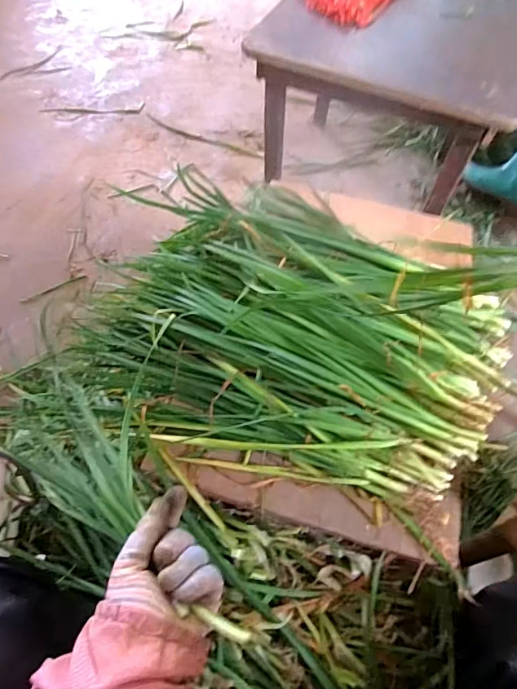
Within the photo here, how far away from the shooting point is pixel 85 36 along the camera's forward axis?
184.9 centimetres

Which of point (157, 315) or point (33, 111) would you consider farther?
point (33, 111)

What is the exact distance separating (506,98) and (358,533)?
85.5 cm

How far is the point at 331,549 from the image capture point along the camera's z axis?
0.54m

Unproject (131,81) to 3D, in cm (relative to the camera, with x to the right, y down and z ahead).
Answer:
(-45.2, -93.6, 164.7)

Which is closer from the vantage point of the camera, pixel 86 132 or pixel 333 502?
pixel 333 502

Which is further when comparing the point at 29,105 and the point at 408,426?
the point at 29,105

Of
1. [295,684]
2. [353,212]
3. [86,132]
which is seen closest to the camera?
[295,684]

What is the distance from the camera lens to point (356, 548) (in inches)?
22.78

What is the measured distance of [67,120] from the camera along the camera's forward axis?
58.57 inches

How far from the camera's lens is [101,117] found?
1520mm

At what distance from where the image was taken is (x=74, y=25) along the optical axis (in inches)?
75.28

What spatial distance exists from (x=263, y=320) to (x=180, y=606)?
30.3cm

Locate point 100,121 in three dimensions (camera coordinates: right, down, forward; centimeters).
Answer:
(-51.3, -72.6, 150.3)

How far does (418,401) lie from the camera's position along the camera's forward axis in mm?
488

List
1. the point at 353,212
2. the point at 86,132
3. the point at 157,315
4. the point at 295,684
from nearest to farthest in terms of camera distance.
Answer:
the point at 295,684 < the point at 157,315 < the point at 353,212 < the point at 86,132

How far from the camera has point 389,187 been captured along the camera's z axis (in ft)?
4.51

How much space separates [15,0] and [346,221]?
218.0 cm

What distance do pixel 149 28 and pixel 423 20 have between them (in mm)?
1294

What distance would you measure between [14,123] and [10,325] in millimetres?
825

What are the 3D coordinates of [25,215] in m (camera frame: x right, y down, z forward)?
(-0.628, -0.347, 1.246)

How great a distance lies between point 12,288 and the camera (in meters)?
1.12

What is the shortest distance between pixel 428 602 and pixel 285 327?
0.40m
